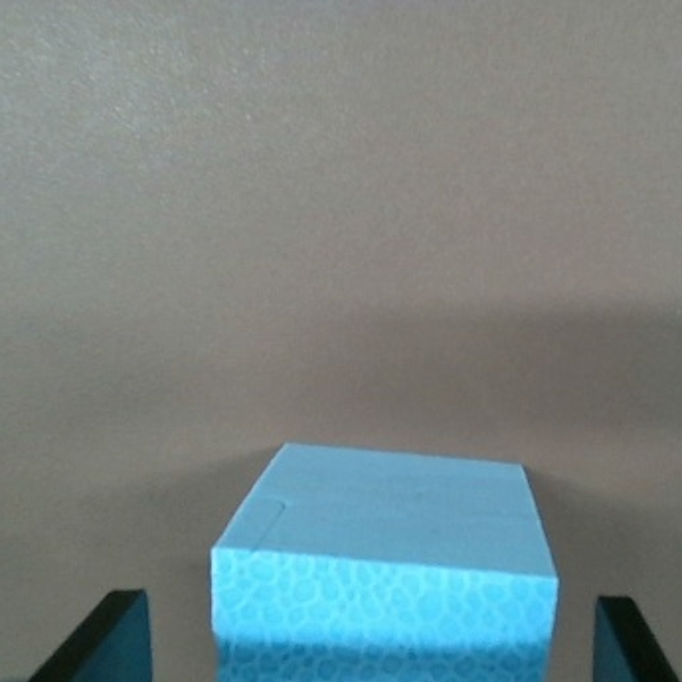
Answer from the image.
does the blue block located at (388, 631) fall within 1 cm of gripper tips Nope.
